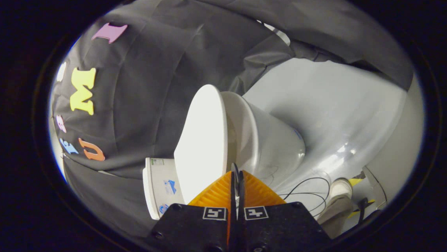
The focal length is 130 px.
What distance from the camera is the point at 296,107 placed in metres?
0.585

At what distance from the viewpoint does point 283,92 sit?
2.185ft

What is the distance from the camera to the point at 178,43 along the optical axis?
1.918 feet

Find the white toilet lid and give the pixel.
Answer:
(201, 144)

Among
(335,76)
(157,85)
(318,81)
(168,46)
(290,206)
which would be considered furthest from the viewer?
(157,85)

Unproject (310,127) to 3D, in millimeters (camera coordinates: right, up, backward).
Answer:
(417, -13, -508)

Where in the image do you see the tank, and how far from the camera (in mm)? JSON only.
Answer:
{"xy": [158, 187], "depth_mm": 425}

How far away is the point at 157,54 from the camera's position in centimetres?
58.1

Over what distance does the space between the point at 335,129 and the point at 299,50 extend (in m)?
0.613

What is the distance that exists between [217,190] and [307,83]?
2.334ft

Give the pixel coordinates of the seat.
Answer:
[240, 130]

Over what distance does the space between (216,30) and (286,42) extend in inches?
21.21

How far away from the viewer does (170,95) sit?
834 millimetres

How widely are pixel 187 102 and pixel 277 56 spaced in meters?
0.766

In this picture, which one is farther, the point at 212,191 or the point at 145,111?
the point at 145,111

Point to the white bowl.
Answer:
(277,147)

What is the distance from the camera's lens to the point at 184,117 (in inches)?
40.33

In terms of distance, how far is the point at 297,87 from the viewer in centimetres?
58.9

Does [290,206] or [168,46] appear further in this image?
[168,46]

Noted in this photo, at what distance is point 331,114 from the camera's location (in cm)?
42.2

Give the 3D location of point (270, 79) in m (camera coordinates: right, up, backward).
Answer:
(0.313, 0.362, -0.759)
